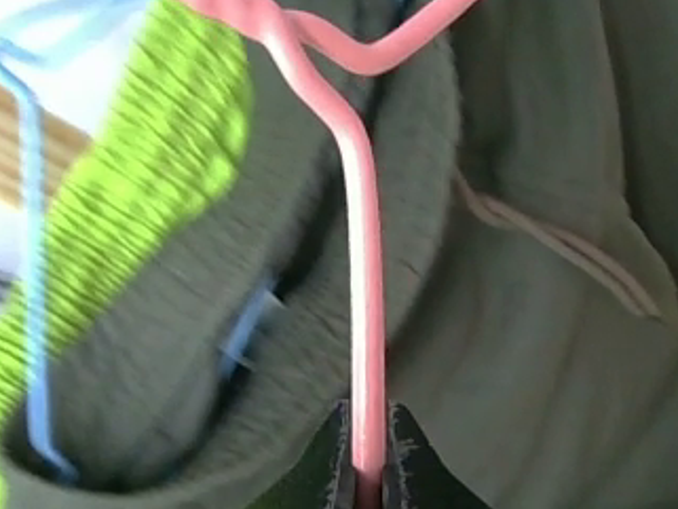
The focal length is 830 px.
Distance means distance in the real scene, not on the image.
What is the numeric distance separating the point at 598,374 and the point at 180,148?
0.260 m

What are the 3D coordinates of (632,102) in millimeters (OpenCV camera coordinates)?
(158, -81, 443)

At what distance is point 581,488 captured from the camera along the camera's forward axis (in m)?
0.460

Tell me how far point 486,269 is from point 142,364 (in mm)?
165

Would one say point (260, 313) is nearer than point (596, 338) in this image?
Yes

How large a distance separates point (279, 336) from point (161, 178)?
0.080 metres

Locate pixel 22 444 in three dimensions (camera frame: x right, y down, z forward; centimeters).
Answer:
(-12.1, 7.3, 31.6)

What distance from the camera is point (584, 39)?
37.3cm

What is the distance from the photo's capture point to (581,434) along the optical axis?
0.451 metres

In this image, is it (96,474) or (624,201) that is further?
(624,201)

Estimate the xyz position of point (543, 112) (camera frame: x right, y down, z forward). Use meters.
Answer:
(0.094, -0.064, 0.380)

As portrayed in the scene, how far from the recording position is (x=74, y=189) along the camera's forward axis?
32.6 cm

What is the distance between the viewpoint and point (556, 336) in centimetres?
41.6

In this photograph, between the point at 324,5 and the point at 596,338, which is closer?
the point at 324,5

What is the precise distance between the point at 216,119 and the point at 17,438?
14.9cm

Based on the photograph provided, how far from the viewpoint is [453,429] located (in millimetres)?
395

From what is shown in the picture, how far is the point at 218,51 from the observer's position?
1.112ft

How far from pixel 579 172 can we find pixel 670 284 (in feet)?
0.427

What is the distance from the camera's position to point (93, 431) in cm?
32.0

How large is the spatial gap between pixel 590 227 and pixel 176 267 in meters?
0.210

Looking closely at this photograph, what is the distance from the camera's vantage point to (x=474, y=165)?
1.240ft
